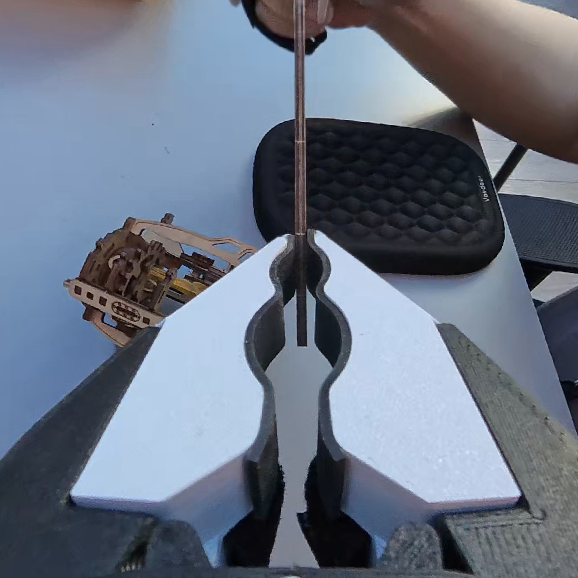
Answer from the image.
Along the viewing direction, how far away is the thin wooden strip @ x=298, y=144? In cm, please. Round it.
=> The distance from the camera to the thin wooden strip @ x=298, y=144 is 15 cm.
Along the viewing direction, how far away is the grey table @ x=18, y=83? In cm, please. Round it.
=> The distance from the camera to the grey table @ x=18, y=83 is 34 cm.
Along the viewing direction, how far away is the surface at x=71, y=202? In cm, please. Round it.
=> The distance from the camera to the surface at x=71, y=202 is 31 cm.
